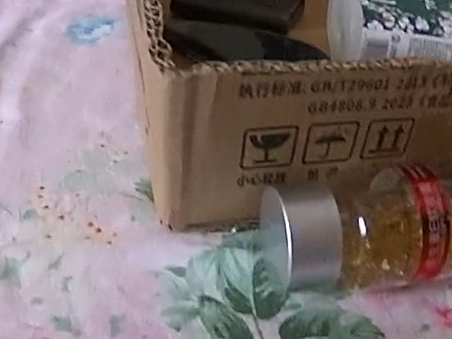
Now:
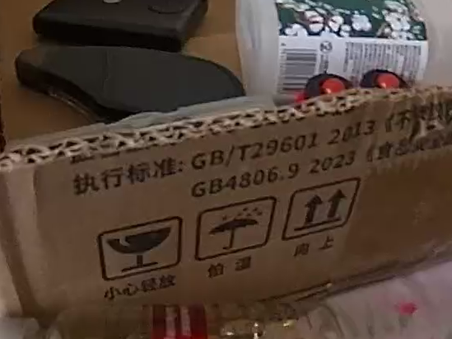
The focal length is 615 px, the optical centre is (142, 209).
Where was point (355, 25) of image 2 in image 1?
[417, 25]
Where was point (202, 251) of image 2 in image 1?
[307, 157]
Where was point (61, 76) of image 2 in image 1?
[199, 42]
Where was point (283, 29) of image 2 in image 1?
[366, 23]
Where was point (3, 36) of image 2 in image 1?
hidden
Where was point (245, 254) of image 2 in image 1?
[334, 165]
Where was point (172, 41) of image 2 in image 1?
[280, 28]
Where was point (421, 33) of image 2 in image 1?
out of view
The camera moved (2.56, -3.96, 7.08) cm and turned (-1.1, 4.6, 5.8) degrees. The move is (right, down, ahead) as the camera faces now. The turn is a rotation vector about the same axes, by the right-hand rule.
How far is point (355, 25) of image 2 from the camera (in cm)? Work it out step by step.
In image 1: (417, 25)
Lens distortion: too large to triangulate
Estimated depth ≈ 19.5 cm
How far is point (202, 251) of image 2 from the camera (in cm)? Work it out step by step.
In image 1: (307, 157)
Lens distortion: small
Corrected for the turn = (307, 157) rotated by (1.1, -4.6, -5.8) degrees = (249, 132)
Parallax in y = 132 - 251 = -119 px
Pixels from centre = 132 - 209 = -77 px
Depth = (focal length × move down - pixels from centre × move ahead) / parallax = (615 × (-3.96) - (-77) × 7.08) / (-119) = (-2435.4 - (-545.16)) / (-119) = -1890.24 / (-119) = 15.9 cm
